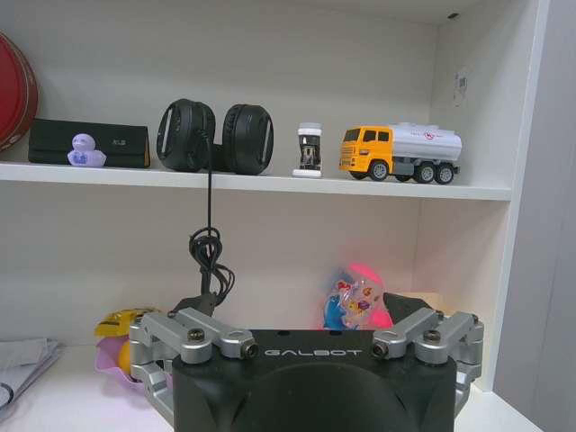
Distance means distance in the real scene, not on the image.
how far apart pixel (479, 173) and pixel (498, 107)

approx. 11.0 centimetres

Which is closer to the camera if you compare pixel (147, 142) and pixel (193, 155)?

pixel (193, 155)

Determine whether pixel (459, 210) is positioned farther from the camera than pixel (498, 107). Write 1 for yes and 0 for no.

1

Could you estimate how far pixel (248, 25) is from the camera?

approx. 64.6 centimetres

